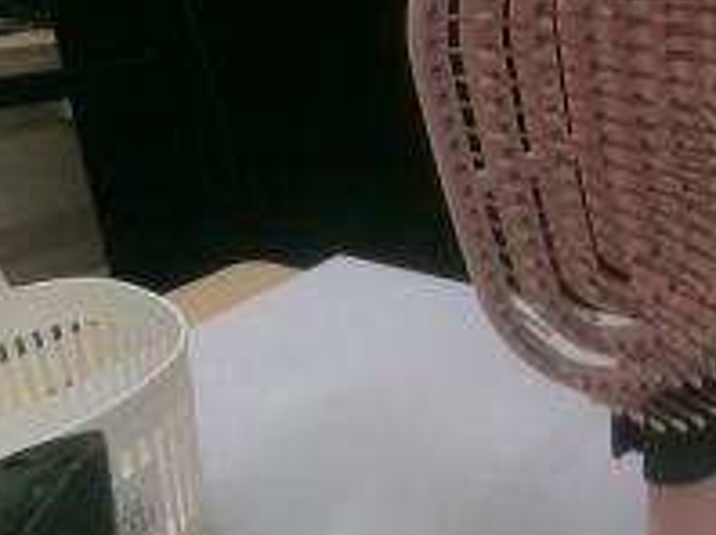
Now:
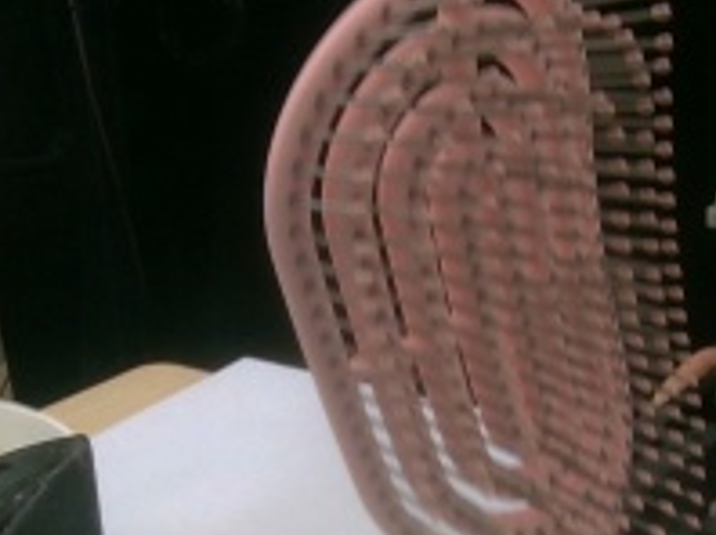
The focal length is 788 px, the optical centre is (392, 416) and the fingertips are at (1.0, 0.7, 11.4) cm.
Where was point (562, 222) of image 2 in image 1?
[690, 44]
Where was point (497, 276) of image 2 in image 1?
[618, 93]
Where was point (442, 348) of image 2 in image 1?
[560, 163]
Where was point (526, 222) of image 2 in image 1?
[651, 40]
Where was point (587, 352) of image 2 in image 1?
[702, 173]
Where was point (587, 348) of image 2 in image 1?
[703, 169]
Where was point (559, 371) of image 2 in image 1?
[674, 190]
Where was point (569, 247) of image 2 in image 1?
[695, 69]
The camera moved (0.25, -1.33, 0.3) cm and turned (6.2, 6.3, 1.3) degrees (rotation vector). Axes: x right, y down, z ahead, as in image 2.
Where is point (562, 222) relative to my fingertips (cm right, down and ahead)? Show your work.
In image 1: (690, 44)
Lens distortion: small
Without the rotation = (690, 44) rotated by (-6.2, -6.3, -1.3) degrees = (577, 149)
Disparity in y = 149 − 222 = -73 px
Pixels from centre = 149 − 416 = -267 px
Depth = (focal length × move down − pixels from centre × move ahead) / disparity = (788 × (-1.33) − (-267) × 0.3) / (-73) = (-1048.04 − (-80.1)) / (-73) = -967.94 / (-73) = 13.3 cm
Right of the camera = (x − centre x) × depth / focal length = (562 − 392) × 13.3 / 788 = 2.9 cm
Down from the camera = (y − centre y) × depth / focal length = (222 − 416) × 13.3 / 788 = -3.3 cm
Offset = (right, down, depth) − fingertips = (2.9, -3.3, 13.3) − (1.0, 0.7, 11.4) = (1.9, -4.0, 1.9) cm
Would the fingertips close on that exact spot? no
